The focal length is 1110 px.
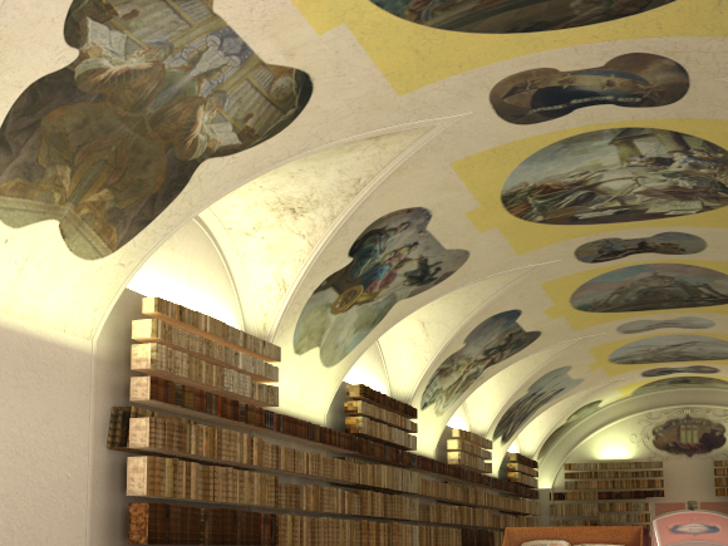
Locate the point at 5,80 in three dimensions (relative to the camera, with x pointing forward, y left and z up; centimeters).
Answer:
(997, 319, 171)

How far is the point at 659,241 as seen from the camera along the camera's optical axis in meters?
21.3

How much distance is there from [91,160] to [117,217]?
42.0 inches

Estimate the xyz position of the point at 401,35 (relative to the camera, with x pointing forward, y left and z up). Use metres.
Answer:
(12.43, -0.40, 2.57)

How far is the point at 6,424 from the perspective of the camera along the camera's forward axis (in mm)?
11153

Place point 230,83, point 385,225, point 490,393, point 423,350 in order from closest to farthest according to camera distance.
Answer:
1. point 230,83
2. point 385,225
3. point 423,350
4. point 490,393

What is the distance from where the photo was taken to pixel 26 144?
10.7 metres

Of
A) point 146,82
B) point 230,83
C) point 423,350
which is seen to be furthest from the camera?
point 423,350

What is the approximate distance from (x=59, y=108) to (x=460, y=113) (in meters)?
5.74

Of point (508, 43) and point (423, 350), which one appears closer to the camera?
point (508, 43)

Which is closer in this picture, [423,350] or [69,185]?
[69,185]

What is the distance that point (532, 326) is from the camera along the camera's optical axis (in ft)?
86.3

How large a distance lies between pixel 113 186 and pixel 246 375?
4416 millimetres

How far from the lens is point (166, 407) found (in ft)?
45.1

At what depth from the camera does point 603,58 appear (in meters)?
13.5

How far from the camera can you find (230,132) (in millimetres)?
12796

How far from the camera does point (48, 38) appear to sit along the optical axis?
9957mm

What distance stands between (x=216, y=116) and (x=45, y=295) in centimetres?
271

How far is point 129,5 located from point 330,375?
10631 millimetres

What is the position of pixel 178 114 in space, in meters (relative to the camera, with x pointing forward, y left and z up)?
(11.97, 1.98, 1.68)

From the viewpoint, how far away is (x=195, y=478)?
13810 millimetres

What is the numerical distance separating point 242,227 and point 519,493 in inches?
827

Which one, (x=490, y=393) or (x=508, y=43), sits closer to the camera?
(x=508, y=43)
